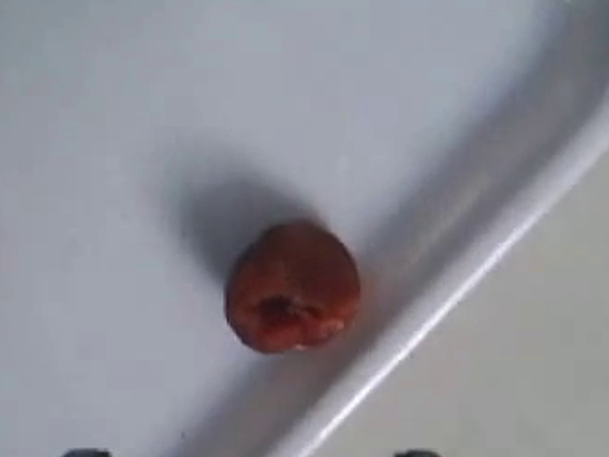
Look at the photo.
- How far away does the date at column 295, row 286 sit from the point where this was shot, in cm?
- I'd estimate 16.6 cm.
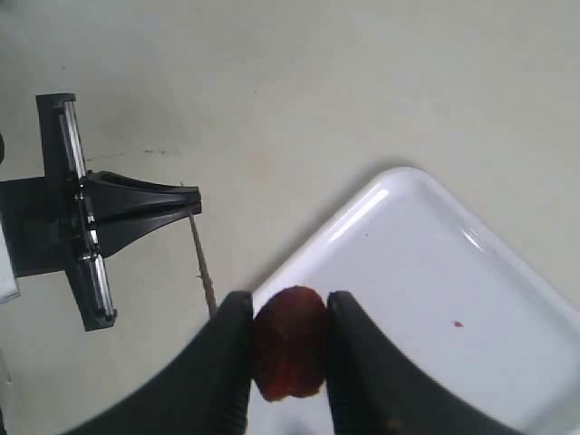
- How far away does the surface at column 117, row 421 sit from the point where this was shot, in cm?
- I'd estimate 6.2 cm.
